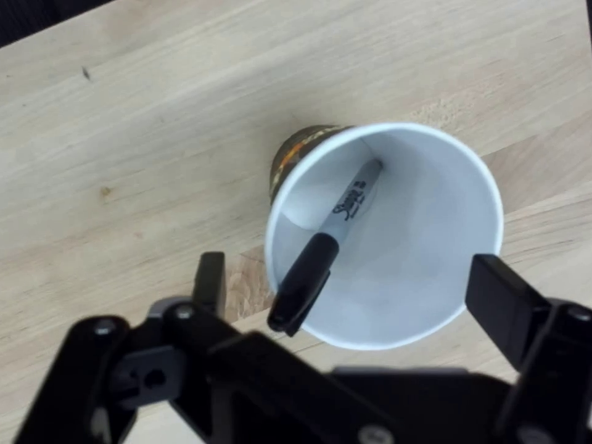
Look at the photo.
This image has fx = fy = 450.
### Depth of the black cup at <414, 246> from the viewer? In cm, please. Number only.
20.8

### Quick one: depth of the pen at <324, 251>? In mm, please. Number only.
175

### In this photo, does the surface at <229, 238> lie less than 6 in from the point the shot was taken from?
Nope

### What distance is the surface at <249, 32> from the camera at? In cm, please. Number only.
23.6

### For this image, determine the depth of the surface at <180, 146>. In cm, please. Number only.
24.8

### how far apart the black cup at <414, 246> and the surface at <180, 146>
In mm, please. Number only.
135

